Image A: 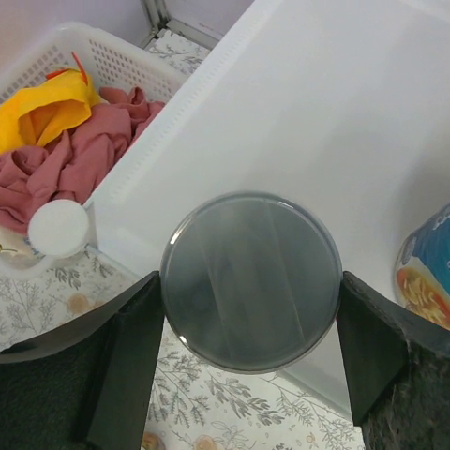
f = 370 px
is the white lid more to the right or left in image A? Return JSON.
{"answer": "left"}
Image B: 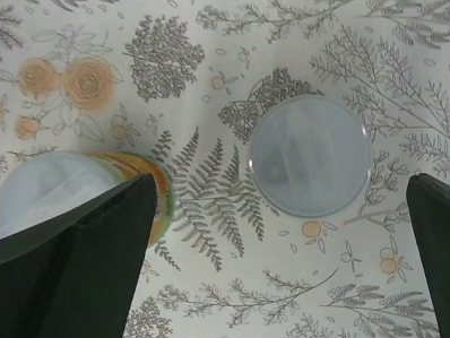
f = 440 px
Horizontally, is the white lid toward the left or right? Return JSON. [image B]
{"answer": "right"}
